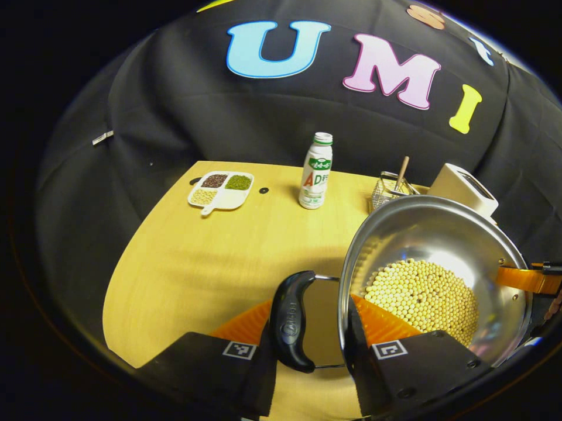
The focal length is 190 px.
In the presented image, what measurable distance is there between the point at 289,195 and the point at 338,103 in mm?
407

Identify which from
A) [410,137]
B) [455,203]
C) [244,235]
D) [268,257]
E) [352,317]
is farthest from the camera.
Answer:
[410,137]

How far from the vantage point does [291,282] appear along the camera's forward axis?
11.7 centimetres

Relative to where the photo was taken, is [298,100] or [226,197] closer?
[226,197]

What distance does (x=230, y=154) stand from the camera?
2.150 ft

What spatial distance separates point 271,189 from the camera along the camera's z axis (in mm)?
523

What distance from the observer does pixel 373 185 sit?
0.570m

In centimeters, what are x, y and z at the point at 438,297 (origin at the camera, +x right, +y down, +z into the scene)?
(17.8, 11.8, 13.7)

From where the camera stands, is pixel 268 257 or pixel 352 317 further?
pixel 268 257

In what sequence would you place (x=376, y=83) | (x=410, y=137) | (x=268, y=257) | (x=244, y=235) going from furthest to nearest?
(x=410, y=137), (x=376, y=83), (x=244, y=235), (x=268, y=257)

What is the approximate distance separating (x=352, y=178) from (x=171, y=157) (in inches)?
27.51

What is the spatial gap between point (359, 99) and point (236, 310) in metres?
0.749

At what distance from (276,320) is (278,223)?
33.4cm

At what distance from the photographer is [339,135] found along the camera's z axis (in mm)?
608

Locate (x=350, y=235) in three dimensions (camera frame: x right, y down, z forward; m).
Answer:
(0.154, 0.064, 0.393)

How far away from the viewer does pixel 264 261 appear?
0.341 meters

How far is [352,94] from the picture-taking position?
19.38 inches

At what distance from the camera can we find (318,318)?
0.243 m

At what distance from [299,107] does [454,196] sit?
59.8 cm

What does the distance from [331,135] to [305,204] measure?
0.638ft

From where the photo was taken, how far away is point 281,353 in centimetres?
6.9

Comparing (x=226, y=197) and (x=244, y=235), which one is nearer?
(x=244, y=235)

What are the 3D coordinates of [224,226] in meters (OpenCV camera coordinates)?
(-0.128, 0.040, 0.407)
